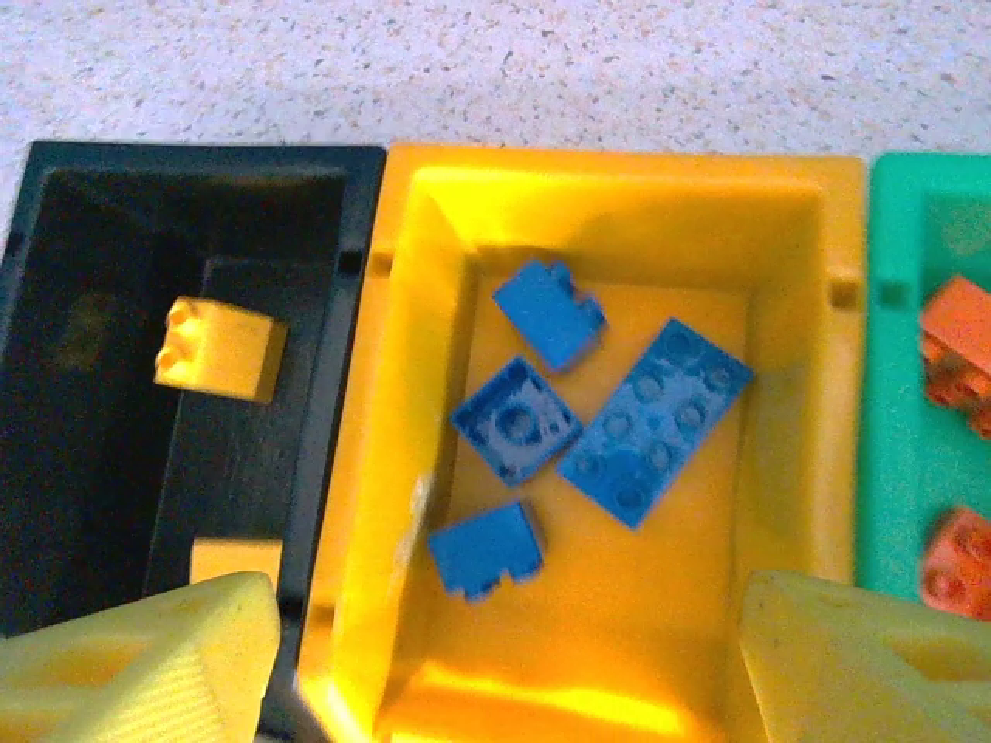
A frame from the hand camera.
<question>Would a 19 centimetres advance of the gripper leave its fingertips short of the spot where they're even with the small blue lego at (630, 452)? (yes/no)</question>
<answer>No.</answer>
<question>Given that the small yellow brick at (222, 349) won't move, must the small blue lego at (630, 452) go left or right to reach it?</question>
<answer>Left.</answer>
